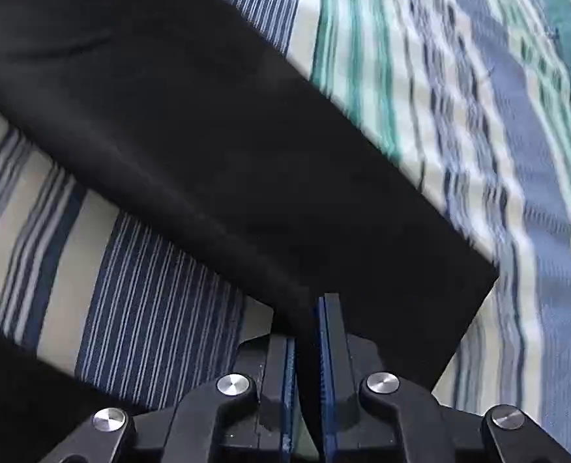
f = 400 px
distance camera pixel (541, 360)
=> 17.4 centimeters
Find the distance between pixel (69, 450) and the camera.
=> 5.8 centimeters
When you look at this picture and think about how far things are from the camera, which would you say is nearer, pixel (385, 387) or pixel (502, 273)?
=> pixel (385, 387)
Estimate the camera's range to pixel (489, 42).
=> 29.3 centimeters
Let me check the distance from pixel (482, 244) to pixel (385, 387).
=> 14.5 centimeters
